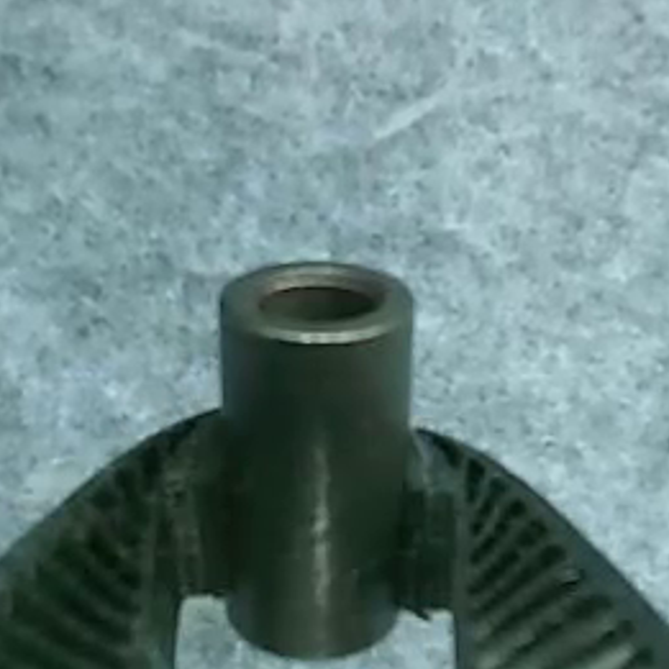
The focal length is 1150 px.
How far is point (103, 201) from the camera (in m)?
0.152
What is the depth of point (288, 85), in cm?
15.5
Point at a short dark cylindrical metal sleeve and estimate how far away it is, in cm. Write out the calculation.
Location: (313, 334)
Opposite edges: (316, 265), (316, 657)
Size in pixels = 657 - 265 = 392 px
Actual size ≈ 3.8 cm
Distance from the camera = focal length × actual size / size in pixels = 1150 × 3.8 / 392 = 11.1 cm
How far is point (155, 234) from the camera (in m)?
0.152
